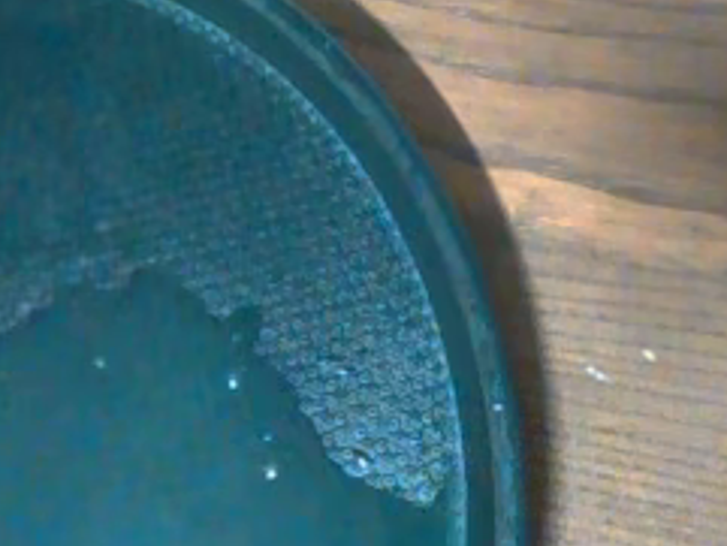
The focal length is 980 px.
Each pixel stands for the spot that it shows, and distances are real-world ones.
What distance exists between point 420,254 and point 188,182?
0.240 feet

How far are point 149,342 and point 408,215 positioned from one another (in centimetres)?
8.2

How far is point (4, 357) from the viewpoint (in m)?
0.291

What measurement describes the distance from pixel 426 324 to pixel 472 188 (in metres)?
0.041

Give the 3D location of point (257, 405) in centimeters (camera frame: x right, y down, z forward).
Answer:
(-2.9, 3.6, 27.5)

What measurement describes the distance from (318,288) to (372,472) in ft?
0.171

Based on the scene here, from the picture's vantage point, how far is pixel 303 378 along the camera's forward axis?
10.79 inches

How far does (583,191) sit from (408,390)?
2.88 inches

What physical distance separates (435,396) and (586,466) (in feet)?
0.142

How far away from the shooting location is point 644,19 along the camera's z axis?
0.274 meters

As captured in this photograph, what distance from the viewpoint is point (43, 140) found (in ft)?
0.980

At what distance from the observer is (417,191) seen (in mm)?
266

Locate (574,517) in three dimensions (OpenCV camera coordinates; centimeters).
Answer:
(5.5, 6.3, 25.9)

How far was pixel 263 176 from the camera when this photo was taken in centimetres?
28.4

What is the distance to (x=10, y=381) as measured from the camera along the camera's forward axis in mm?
289

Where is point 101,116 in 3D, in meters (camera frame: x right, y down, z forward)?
(-0.079, -0.048, 0.296)

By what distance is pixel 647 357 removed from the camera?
26.1 centimetres

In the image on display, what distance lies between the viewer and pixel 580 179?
0.271m
